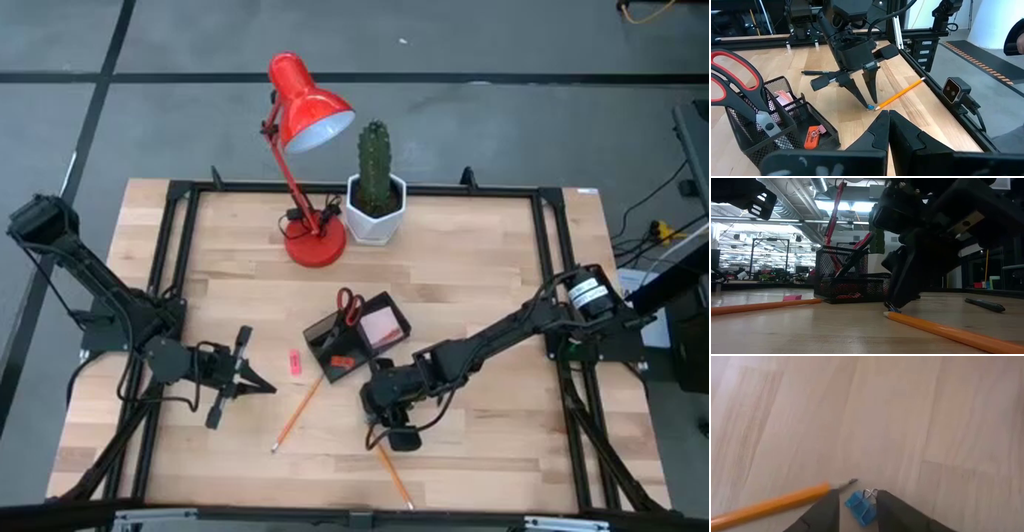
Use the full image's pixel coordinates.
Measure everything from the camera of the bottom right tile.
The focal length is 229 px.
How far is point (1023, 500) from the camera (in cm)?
9.8
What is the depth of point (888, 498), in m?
0.09
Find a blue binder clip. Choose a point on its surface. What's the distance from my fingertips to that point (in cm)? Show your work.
Where the fingertips would meet: at (860, 503), depth ≈ 10.9 cm
Blue binder clip: at (859, 507), depth ≈ 11.1 cm
Forward = object depth - fingertip depth = 11.1 - 10.9 = 0.2 cm
Right of the fingertips ≈ 0.0 cm
Down from the fingertips ≈ 0.2 cm
Straight-line distance = sqrt(forward^2 + right^2 + down^2) = sqrt(0.2^2 + 0.0^2 + 0.2^2) = 0.3 cm
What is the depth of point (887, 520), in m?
0.09
